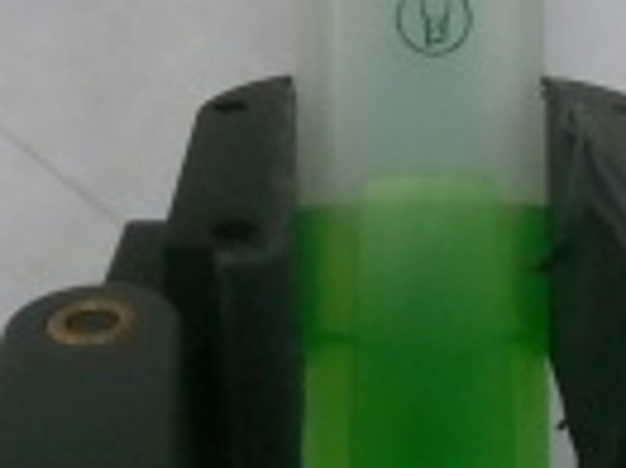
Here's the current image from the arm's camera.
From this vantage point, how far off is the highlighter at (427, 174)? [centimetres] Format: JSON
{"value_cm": 8.9}
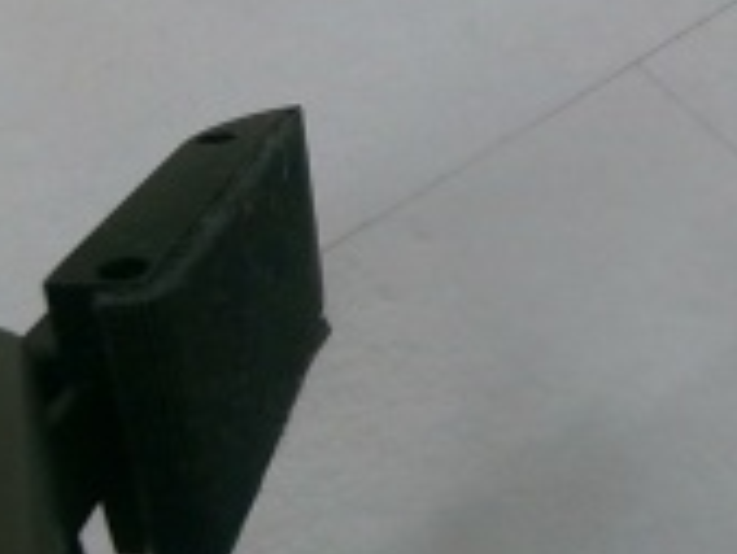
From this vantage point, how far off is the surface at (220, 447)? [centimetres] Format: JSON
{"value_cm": 9.1}
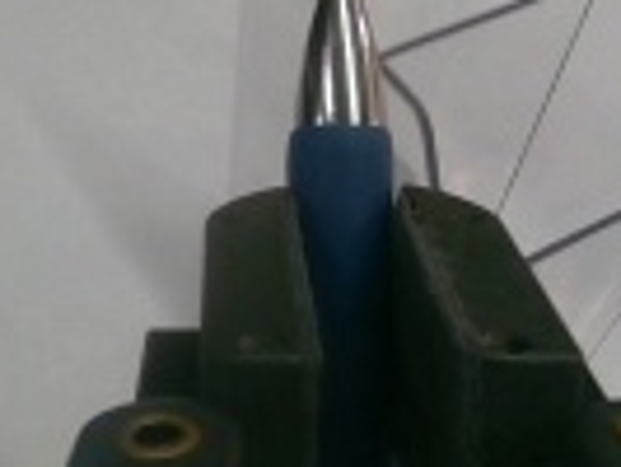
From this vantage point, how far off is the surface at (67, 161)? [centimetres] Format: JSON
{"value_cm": 28.1}
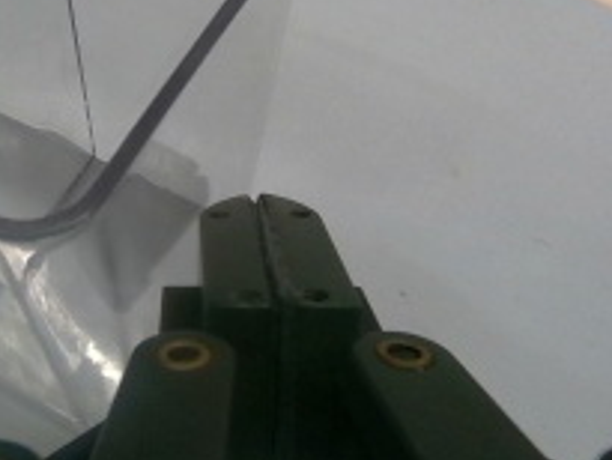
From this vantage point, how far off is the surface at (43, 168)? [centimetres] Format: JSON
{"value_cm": 16.2}
